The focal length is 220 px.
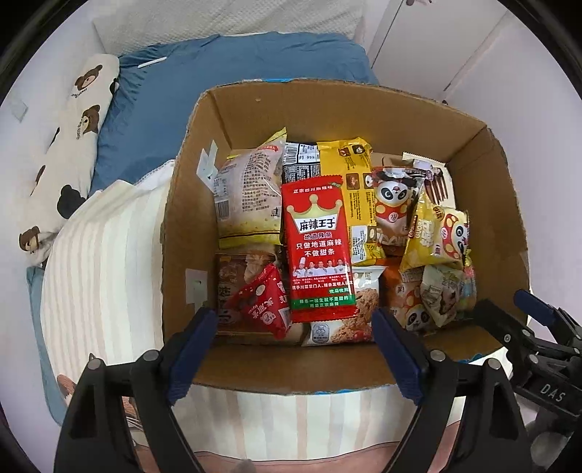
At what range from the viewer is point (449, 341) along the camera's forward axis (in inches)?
6.22

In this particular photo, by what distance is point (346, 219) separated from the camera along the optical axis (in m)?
0.20

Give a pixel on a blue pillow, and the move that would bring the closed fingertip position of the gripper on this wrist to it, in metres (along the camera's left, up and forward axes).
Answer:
(225, 72), offset (0.276, 0.740, 0.547)

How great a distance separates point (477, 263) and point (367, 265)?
0.518ft

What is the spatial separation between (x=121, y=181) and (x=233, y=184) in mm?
281

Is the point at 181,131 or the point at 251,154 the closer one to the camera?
the point at 251,154

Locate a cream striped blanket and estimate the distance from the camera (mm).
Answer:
(102, 262), 199 mm

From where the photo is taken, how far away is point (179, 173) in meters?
0.15

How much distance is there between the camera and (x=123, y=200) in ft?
0.85

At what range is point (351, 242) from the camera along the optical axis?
19.7 centimetres

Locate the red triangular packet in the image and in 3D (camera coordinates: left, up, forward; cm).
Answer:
[260,303], at (2.8, -4.9, 18.5)

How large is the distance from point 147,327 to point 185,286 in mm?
101

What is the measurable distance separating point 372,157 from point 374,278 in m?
0.15

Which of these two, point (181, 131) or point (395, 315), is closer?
point (395, 315)

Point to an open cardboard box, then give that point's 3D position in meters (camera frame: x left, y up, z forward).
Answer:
(327, 109), at (-0.034, 0.136, 0.190)

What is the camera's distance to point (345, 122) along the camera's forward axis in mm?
207

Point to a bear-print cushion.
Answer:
(69, 145)

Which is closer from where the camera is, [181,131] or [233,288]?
[233,288]

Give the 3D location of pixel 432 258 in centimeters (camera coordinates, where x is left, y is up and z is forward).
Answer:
(-12.5, -1.1, 17.4)

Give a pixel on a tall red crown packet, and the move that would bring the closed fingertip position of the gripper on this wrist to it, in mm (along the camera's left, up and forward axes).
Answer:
(318, 251), offset (-22, 31, 61)

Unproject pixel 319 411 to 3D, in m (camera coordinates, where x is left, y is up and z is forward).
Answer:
(-0.029, -0.182, 0.196)

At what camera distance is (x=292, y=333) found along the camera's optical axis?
207 mm

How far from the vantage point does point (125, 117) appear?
60.4 centimetres
